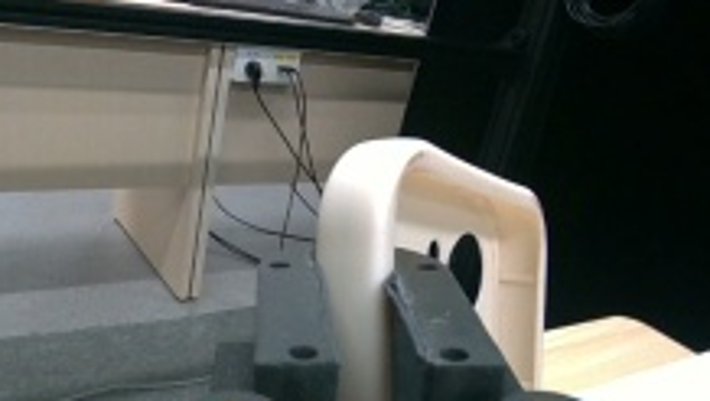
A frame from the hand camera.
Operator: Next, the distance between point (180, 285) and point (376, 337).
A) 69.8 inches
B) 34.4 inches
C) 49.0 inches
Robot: A)
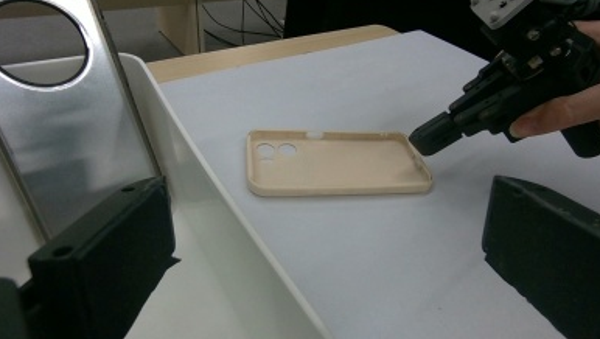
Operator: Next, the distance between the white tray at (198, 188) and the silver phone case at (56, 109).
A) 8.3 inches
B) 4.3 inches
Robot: B)
